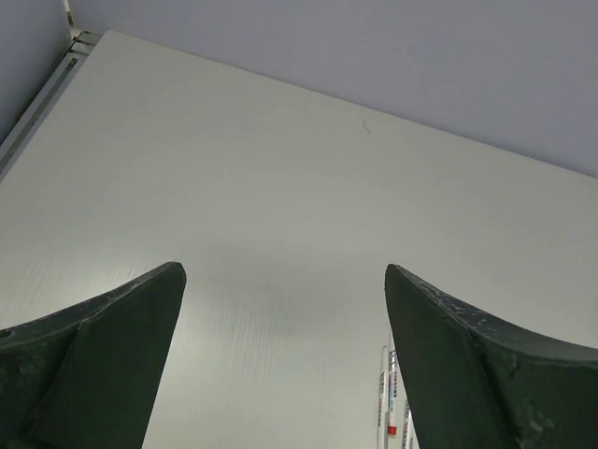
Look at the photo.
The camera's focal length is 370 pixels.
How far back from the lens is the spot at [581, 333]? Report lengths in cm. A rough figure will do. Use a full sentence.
The range from the camera to the spot at [581, 333] is 56 cm.

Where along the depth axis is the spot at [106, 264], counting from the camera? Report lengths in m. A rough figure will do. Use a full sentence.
In camera coordinates, the spot at [106, 264] has a depth of 0.41 m.

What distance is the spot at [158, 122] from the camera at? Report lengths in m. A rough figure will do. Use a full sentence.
Measured from the camera, the spot at [158, 122] is 0.54 m away.

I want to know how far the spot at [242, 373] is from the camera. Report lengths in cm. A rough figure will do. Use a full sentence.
In this image, the depth of the spot at [242, 373] is roughly 39 cm.

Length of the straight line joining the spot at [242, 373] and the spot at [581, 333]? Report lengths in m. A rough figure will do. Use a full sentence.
Measured point to point, the spot at [242, 373] and the spot at [581, 333] are 0.53 m apart.

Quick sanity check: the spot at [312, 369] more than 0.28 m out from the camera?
yes

